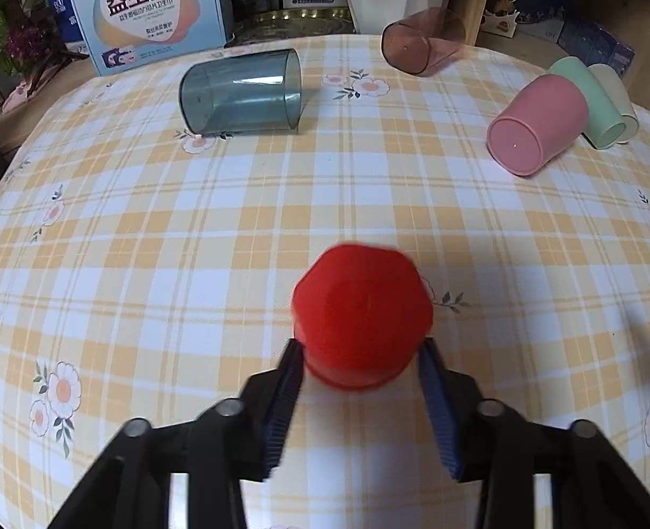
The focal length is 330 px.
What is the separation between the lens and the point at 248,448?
68mm

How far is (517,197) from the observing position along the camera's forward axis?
0.735 ft

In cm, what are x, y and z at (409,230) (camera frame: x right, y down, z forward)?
(5.5, -2.3, 21.0)

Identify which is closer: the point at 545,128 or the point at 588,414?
the point at 588,414

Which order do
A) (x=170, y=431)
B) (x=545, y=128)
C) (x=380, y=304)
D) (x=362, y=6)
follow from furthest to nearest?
(x=362, y=6)
(x=545, y=128)
(x=380, y=304)
(x=170, y=431)

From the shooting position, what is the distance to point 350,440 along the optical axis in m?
0.150

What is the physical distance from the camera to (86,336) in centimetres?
17.9

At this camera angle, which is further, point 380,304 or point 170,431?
point 380,304

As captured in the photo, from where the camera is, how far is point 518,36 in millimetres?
484

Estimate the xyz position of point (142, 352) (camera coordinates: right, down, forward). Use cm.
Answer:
(-11.4, 5.3, 17.4)

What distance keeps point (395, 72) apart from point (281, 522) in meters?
0.407

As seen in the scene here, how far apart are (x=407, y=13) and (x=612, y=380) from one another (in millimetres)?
447

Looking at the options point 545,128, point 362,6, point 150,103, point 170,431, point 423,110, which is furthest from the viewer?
point 362,6

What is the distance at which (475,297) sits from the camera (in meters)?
0.185

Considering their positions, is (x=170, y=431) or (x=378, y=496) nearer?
(x=170, y=431)

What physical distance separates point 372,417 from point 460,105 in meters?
0.295

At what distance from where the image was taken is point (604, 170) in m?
0.246

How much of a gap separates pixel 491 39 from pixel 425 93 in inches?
14.11

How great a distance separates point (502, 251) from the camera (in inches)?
7.88

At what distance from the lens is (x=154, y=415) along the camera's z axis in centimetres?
15.6

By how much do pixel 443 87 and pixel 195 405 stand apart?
364mm

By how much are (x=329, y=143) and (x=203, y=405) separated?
210 millimetres

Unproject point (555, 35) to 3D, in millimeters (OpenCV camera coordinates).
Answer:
(522, -544, 481)
